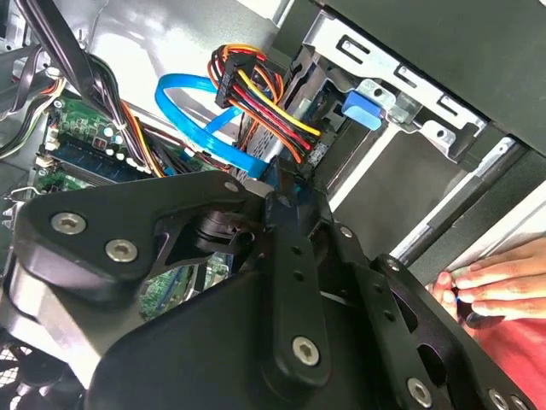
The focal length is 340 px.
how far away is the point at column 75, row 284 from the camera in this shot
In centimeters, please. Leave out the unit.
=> 6.7
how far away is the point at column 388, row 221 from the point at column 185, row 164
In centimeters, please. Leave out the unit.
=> 15.4
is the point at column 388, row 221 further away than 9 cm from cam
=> Yes.
